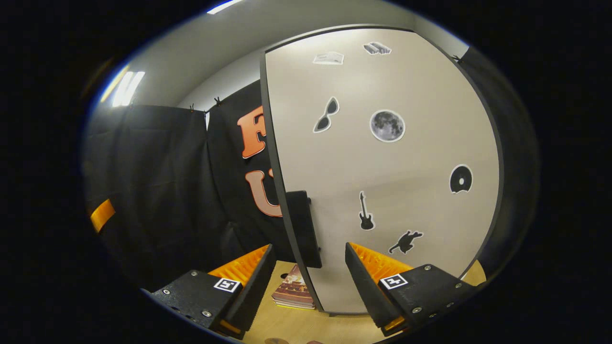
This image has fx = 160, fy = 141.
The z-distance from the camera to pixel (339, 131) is 19.3 centimetres.
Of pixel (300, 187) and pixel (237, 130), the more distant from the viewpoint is pixel (237, 130).
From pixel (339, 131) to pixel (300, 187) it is 10.5 centimetres.
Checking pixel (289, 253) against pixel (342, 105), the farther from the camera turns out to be pixel (289, 253).
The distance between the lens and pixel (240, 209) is 83.5 centimetres.
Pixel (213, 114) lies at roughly 90.6 centimetres from the camera.
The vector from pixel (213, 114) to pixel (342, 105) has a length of 111.9 centimetres.
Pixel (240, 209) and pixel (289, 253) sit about 42.6 centimetres from each other.
